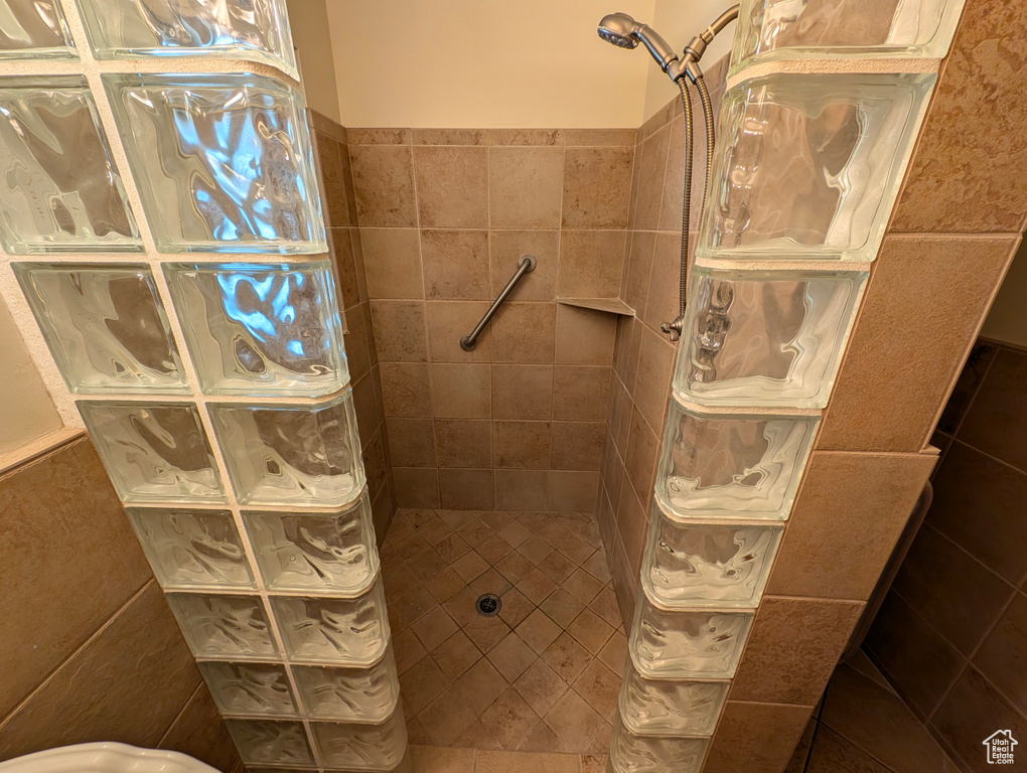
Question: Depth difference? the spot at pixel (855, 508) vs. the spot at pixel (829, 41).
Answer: About 11.3 centimetres

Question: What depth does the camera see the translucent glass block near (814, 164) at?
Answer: About 35.6 centimetres

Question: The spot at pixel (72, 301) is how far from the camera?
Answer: About 40.1 centimetres

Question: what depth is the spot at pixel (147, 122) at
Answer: About 35.5 centimetres

